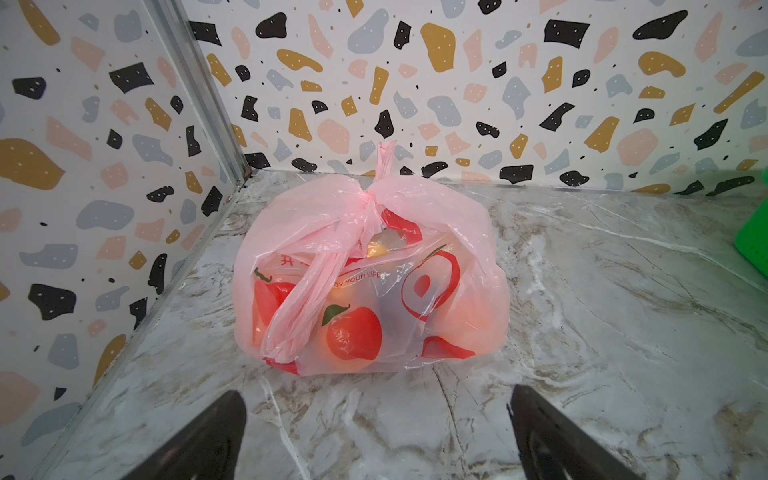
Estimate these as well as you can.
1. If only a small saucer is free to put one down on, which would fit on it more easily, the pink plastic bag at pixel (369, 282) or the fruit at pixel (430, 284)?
The fruit.
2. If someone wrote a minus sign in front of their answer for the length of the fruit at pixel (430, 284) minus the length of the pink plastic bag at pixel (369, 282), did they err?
No.
